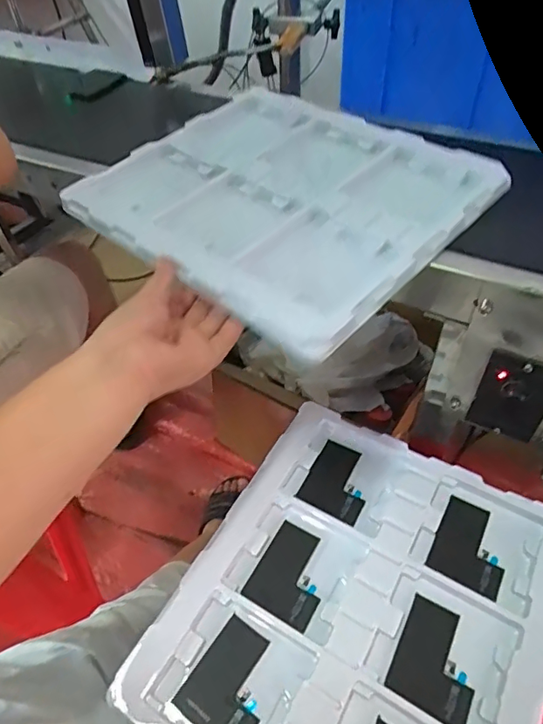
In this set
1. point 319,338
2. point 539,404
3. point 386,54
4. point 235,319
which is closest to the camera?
point 319,338

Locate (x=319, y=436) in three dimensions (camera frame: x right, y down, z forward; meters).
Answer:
(0.049, 0.077, 0.523)

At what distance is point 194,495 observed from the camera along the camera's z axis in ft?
3.50

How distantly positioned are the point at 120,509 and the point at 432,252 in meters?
0.93

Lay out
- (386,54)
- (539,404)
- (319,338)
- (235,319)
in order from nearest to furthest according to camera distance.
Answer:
1. (319,338)
2. (235,319)
3. (539,404)
4. (386,54)

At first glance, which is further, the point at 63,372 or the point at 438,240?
the point at 438,240

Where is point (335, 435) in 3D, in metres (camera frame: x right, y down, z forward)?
(0.067, 0.077, 0.525)

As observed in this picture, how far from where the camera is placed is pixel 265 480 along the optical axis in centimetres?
48.8

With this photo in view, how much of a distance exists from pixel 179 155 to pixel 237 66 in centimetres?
49.4

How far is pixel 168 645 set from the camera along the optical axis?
0.40 meters

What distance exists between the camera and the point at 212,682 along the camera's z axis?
0.39 metres

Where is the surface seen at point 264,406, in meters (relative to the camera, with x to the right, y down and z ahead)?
(-0.016, 0.093, 1.061)

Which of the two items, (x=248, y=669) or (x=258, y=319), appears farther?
(x=248, y=669)

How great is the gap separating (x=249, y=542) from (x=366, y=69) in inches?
25.21

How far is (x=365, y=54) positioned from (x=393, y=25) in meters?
0.06

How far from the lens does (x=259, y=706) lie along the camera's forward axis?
37.6cm

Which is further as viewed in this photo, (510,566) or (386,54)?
(386,54)

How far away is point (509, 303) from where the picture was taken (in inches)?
21.86

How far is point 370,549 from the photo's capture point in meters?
0.45

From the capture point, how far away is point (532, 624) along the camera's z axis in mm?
398

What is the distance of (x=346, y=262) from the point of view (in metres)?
0.39

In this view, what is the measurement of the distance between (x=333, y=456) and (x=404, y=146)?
0.31 m

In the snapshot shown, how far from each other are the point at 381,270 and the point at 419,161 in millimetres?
163
